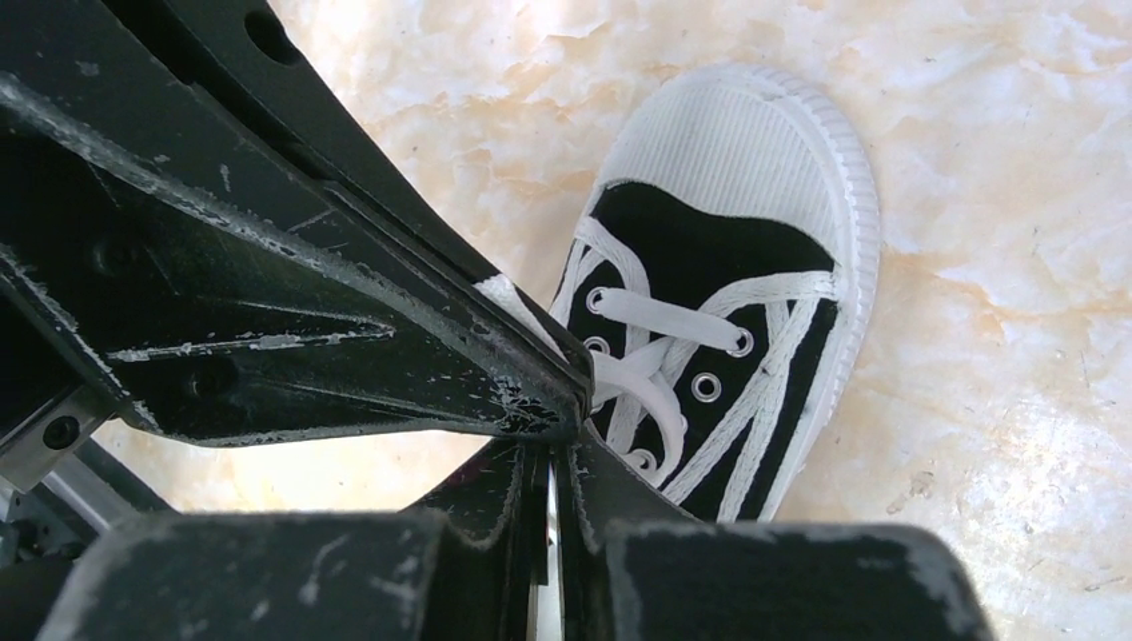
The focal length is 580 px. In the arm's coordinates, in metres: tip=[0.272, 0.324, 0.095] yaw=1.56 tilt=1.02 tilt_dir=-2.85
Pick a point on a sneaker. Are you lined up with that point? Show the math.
Sneaker: at (713, 301)
Going straight down, the gripper lands at: (550, 404)
Gap right in the image ≈ 0.036 m
Gap up in the image ≈ 0.028 m
Image right, in the arm's axes = (cos(yaw), sin(yaw)) = (cos(1.56), sin(1.56)) = (0.011, 1.000)
Image up, in the arm's axes = (-sin(yaw), cos(yaw)) = (-1.000, 0.011)
Move = gap right × image right + gap up × image up = 0.036 × (0.011, 1.000) + 0.028 × (-1.000, 0.011) = (-0.028, 0.036) m
Goal = tip + move = (0.272, 0.324) + (-0.028, 0.036) = (0.244, 0.360) m
Distance to move = √((-0.028)² + 0.036²) = 0.046 m
Lined up (within 0.02 m)? 0.046 ≥ 0.02, so no
